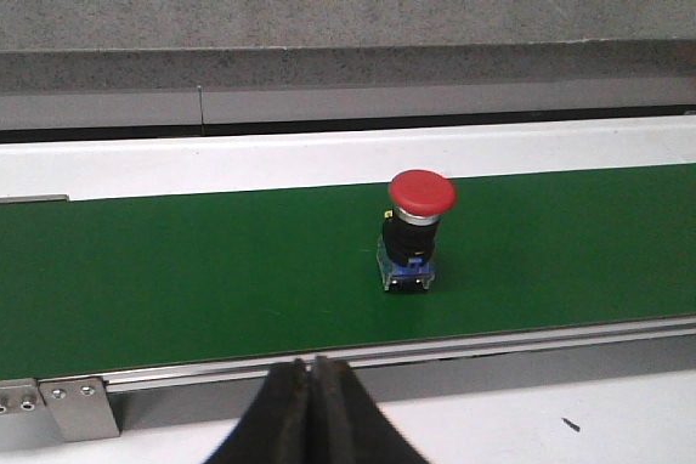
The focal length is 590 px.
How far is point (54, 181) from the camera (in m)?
0.541
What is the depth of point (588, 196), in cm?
45.7
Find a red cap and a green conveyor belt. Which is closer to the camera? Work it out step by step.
Red cap: at (422, 193), depth ≈ 33.9 cm
Green conveyor belt: at (86, 286), depth ≈ 37.7 cm
Depths: 33.9 < 37.7
Answer: red cap
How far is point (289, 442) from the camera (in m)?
0.083
